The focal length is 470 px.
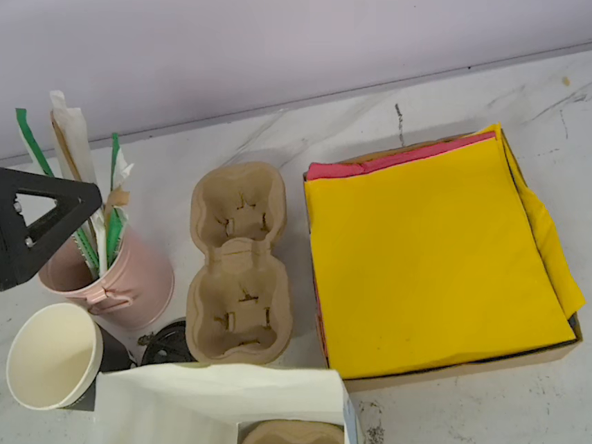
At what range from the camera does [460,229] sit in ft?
1.477

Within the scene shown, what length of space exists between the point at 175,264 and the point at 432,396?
30.9 cm

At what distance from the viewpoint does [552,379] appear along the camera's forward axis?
41.7cm

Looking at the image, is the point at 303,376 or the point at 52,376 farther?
the point at 52,376

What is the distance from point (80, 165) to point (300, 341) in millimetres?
263

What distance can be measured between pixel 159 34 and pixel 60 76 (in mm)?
148

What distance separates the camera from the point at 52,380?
1.394 ft

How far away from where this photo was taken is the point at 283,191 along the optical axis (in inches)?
19.60

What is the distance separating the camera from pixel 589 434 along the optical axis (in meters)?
0.394

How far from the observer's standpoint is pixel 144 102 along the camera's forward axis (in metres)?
0.632

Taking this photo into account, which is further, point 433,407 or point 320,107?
point 320,107

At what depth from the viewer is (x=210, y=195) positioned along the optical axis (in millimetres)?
524

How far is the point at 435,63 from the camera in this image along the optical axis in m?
0.606

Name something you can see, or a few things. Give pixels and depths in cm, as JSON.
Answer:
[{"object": "pink cup", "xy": [118, 280], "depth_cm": 43.7}]

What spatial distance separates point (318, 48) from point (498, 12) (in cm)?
20.9

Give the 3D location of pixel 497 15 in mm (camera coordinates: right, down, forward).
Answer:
(232, -223, 555)

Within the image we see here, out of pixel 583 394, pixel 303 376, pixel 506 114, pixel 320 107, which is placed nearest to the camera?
pixel 303 376

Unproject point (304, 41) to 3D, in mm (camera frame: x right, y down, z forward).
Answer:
(9, -202, 566)
